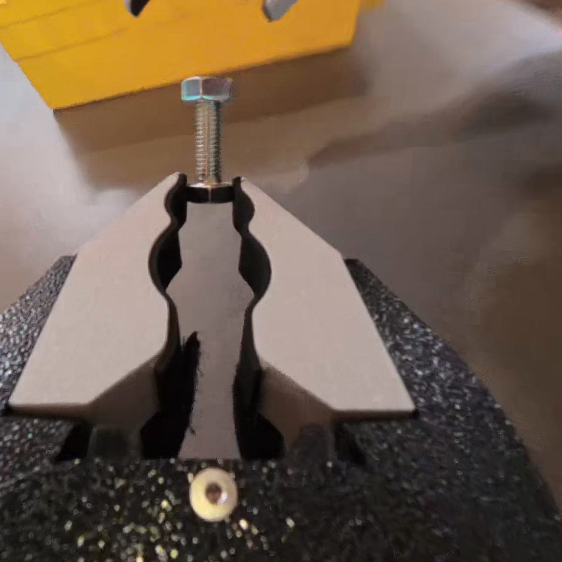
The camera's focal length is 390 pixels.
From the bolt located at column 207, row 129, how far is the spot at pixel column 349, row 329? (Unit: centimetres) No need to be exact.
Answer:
around 8 cm
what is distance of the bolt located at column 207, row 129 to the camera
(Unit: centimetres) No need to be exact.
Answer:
around 12 cm
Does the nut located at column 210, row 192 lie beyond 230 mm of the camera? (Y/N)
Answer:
N
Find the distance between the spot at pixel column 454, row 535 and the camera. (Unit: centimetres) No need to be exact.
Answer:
around 6 cm
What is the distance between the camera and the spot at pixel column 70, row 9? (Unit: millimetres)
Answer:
around 227 mm
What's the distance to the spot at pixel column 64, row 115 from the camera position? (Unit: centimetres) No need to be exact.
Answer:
around 29 cm
